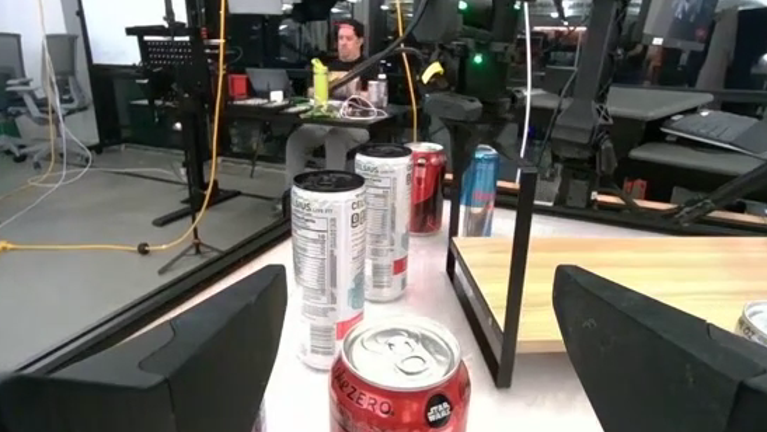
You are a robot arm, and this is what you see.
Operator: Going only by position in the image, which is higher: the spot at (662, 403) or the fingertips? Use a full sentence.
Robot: In the image, the fingertips appear higher than the spot at (662, 403).
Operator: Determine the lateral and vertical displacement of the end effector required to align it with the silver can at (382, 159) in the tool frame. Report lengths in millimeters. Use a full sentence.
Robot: Aligning the claw with the silver can at (382, 159) in the gripper frame takes 5mm left and 52mm down.
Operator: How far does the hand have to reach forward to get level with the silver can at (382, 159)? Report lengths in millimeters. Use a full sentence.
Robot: The fingertips would come level with the silver can at (382, 159) after a forward move of 322mm.
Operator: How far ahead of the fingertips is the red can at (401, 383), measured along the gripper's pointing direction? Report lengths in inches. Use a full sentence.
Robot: Looking down the gripper's axis, the fingertips are behind the red can at (401, 383) by 2.7in.
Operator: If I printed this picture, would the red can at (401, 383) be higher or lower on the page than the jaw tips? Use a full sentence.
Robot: The red can at (401, 383) is lower in the picture.
